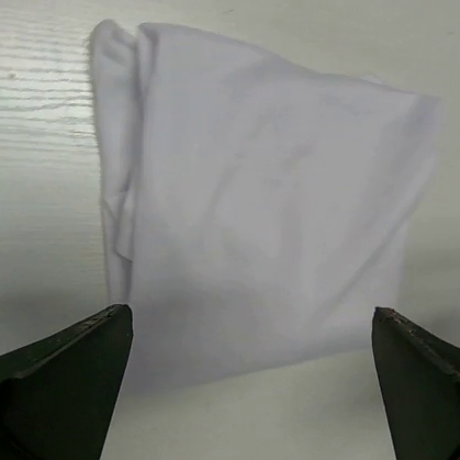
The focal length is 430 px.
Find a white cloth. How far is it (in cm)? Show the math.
Location: (265, 178)
Edge pixels: (262, 49), (286, 364)
Size in the image = sqrt((286 - 262)**2 + (364 - 49)**2) = 316 px
Real size ~ 22.5 cm
Distance from the camera = focal length * real size / size in the image = 430 * 22.5 / 316 = 30.6 cm
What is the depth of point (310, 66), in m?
0.29
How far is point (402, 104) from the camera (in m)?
0.34
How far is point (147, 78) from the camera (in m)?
0.25
